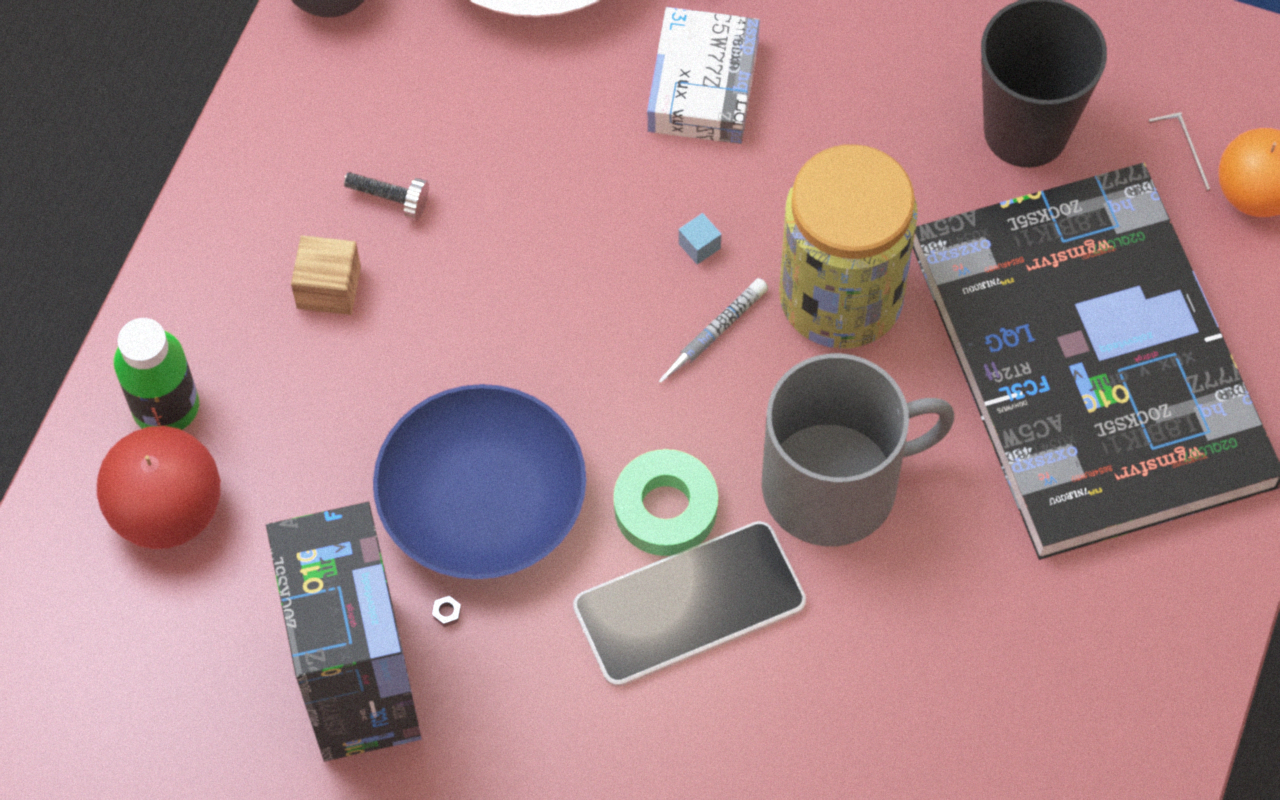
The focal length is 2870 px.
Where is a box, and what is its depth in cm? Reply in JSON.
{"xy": [703, 75], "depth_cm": 199.8}
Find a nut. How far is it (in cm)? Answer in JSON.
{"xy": [446, 603], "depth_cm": 185.4}
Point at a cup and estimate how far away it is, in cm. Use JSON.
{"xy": [1038, 68], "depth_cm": 199.2}
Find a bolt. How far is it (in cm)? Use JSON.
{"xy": [393, 192], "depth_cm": 197.2}
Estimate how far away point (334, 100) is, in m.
2.026
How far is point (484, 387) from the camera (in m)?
1.891
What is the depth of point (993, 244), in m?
1.945
